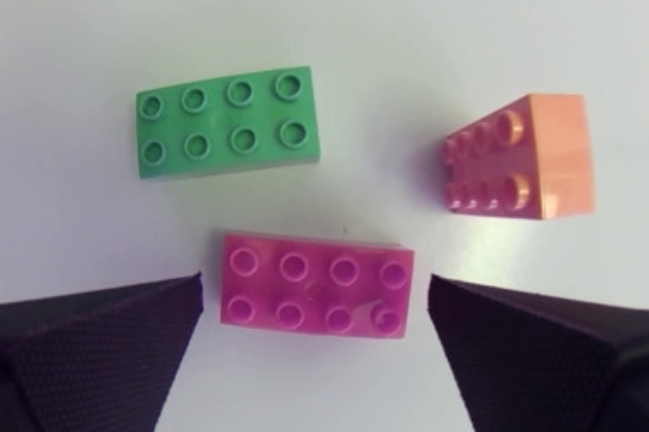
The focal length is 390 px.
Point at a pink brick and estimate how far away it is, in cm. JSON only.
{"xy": [315, 277], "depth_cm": 12.4}
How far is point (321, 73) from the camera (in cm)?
14.8
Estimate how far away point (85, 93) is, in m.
0.146
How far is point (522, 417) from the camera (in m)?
0.062
